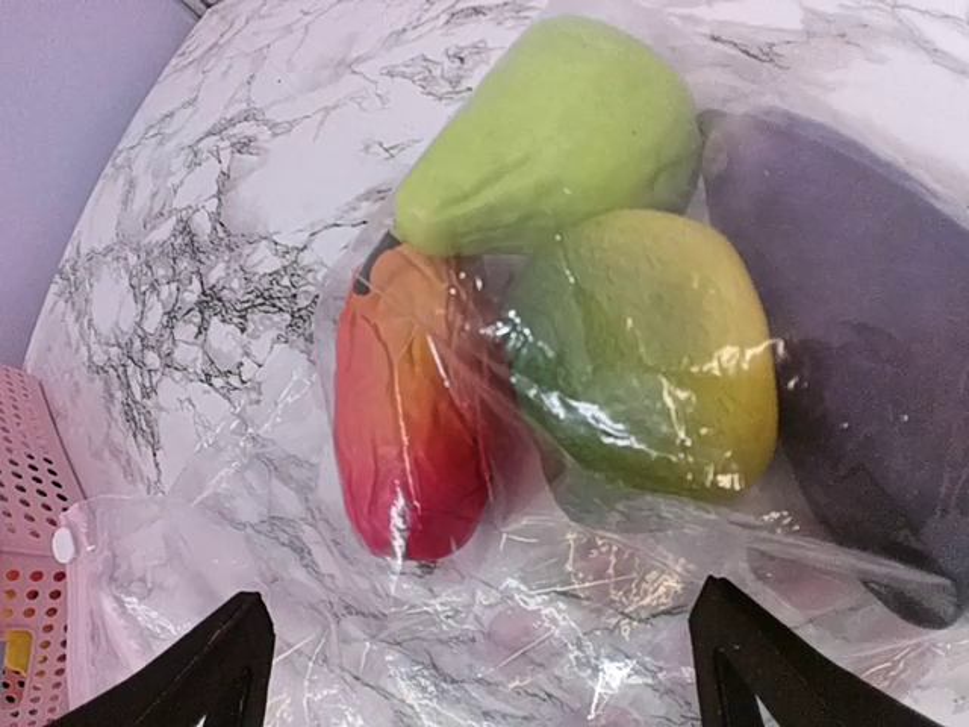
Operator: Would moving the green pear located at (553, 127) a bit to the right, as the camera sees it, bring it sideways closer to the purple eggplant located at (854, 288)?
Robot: Yes.
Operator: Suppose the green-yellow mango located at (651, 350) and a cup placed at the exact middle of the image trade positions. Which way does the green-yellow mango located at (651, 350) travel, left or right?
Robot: Left.
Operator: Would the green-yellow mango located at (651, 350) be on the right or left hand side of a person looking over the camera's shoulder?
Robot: Right.
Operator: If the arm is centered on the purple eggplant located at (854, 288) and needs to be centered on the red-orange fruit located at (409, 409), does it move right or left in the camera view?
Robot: Left.
